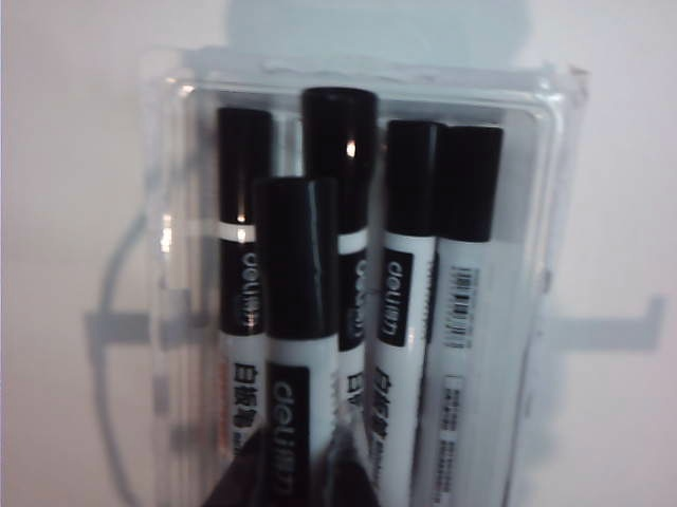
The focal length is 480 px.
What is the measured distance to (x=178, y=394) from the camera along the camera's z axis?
16.9 centimetres

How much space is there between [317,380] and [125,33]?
0.119 meters

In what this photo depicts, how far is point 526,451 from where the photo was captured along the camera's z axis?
0.559 ft

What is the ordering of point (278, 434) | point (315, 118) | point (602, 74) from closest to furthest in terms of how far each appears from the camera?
point (278, 434) < point (315, 118) < point (602, 74)

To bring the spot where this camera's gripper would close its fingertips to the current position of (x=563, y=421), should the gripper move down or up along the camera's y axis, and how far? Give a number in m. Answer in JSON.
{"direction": "down", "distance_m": 0.022}

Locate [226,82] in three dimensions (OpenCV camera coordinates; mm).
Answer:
(-36, -51, 146)

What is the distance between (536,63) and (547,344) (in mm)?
90

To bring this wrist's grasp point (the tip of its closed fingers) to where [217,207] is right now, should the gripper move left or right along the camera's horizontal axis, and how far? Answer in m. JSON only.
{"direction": "left", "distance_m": 0.032}

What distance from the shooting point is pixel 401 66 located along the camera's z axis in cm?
14.4

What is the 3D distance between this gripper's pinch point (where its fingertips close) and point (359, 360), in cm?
4.0

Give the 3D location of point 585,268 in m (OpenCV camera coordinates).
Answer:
(0.078, 0.005, 0.156)

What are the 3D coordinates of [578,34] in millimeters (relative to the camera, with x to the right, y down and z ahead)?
(68, -64, 141)

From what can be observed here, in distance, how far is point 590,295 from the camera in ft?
0.518

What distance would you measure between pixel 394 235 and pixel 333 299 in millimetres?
49

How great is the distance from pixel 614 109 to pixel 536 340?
0.076 metres

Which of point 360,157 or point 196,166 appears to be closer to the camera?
point 360,157

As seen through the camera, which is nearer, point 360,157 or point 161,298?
point 360,157

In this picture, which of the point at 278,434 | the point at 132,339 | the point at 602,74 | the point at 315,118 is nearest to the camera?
the point at 278,434

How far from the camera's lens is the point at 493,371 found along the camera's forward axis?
0.537ft

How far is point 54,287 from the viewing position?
161 mm

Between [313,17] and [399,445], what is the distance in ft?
0.433

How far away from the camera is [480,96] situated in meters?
0.146

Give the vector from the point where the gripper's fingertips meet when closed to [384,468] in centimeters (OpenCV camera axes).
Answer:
(2.2, 3.1, 5.6)

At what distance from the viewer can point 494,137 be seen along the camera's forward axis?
0.431 ft

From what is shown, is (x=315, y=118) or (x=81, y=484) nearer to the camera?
(x=315, y=118)

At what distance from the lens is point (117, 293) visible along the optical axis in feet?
0.529

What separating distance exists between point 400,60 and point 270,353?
9.7 centimetres
